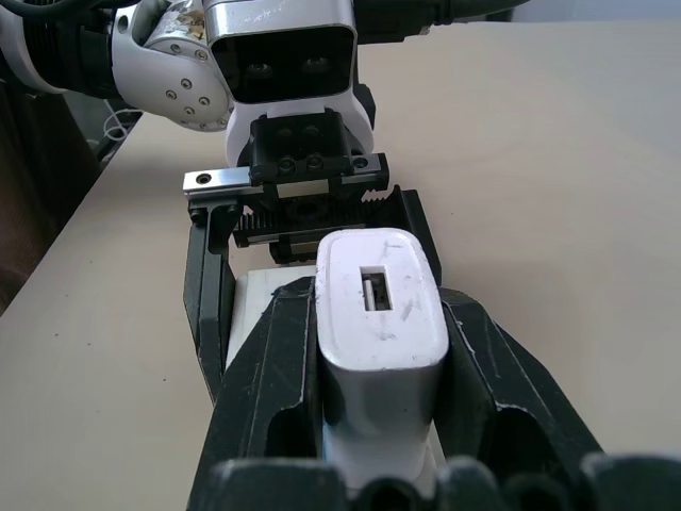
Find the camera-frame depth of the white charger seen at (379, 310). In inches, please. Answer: Around 3.1 inches.
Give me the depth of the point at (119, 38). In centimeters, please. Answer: It's 21.3 centimeters away.
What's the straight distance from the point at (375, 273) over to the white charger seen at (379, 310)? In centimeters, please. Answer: About 0.8 centimeters, straight-line.
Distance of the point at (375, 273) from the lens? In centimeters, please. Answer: It's about 8.3 centimeters away.
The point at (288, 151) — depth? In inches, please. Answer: I'd estimate 5.9 inches.
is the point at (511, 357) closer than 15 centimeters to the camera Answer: Yes.
